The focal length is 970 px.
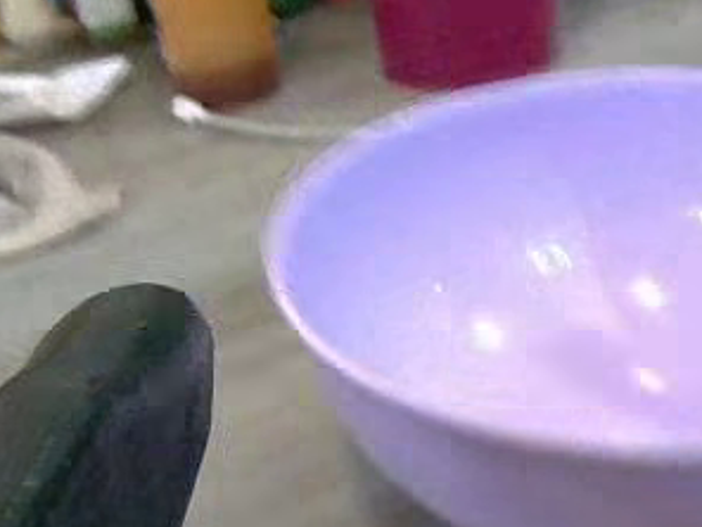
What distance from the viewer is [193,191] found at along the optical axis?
1.209 ft

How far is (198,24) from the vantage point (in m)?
0.427

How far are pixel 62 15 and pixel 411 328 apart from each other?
1.313 ft

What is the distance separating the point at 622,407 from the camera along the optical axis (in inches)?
8.68

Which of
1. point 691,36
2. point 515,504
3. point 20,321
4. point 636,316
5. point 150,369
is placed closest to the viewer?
point 150,369

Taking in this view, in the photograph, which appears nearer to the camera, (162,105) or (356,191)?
(356,191)

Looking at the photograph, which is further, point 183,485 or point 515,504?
point 515,504

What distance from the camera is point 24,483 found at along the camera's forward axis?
0.066 metres

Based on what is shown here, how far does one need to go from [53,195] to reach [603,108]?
0.209 meters

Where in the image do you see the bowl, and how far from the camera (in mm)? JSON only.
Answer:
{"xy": [665, 295], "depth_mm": 237}

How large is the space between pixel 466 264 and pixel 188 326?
5.76 inches

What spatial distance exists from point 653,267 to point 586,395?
0.039m

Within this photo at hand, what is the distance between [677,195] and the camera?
0.772ft

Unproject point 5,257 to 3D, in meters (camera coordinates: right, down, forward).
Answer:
(-0.116, -0.002, 0.342)

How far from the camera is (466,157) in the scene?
23.5cm

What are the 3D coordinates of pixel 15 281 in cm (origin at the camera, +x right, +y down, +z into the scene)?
(-10.8, 0.6, 32.6)

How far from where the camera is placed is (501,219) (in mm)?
239

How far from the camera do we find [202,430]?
0.103 m
